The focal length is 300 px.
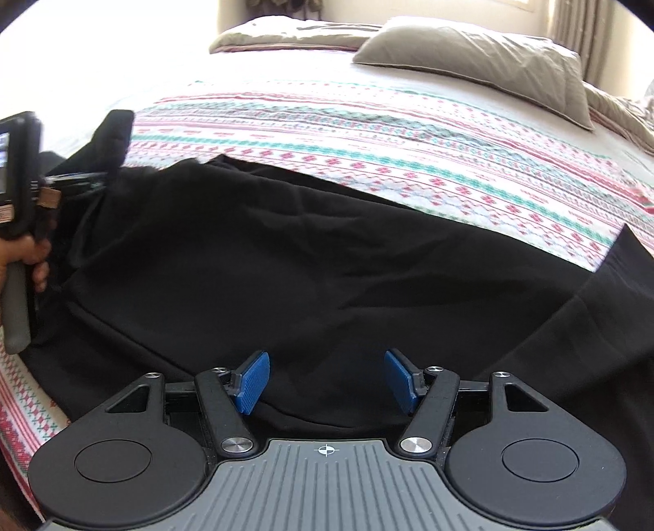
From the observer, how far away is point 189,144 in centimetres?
36.5

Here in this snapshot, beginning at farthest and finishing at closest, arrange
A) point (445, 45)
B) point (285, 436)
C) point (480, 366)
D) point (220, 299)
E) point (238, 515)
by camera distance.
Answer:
point (445, 45), point (220, 299), point (480, 366), point (285, 436), point (238, 515)

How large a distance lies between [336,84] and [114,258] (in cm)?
50.9

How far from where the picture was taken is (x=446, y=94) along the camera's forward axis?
19.05 inches

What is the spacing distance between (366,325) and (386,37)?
79.9 centimetres

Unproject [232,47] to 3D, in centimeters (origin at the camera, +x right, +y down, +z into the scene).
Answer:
(-37.2, -91.2, 88.3)

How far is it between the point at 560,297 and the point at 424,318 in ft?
0.39

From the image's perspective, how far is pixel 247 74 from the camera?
60.0cm

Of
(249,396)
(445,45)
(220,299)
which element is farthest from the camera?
(445,45)

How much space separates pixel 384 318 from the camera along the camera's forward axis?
187 millimetres

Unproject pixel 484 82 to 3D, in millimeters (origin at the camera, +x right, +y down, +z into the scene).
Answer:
(378, -485, 550)

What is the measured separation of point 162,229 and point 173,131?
0.949 feet

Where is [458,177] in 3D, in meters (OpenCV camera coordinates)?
(0.138, -0.114, 0.292)

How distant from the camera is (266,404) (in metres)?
0.15

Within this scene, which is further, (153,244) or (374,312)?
(153,244)

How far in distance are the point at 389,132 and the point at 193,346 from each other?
0.34 meters

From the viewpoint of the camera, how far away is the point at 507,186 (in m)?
0.29

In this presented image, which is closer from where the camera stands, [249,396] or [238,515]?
[238,515]

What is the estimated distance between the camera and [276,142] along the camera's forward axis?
0.35 meters

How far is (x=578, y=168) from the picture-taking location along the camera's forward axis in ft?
1.11

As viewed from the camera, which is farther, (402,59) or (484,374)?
(402,59)

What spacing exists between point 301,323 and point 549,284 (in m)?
0.19

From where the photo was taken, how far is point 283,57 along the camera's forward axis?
0.73 meters
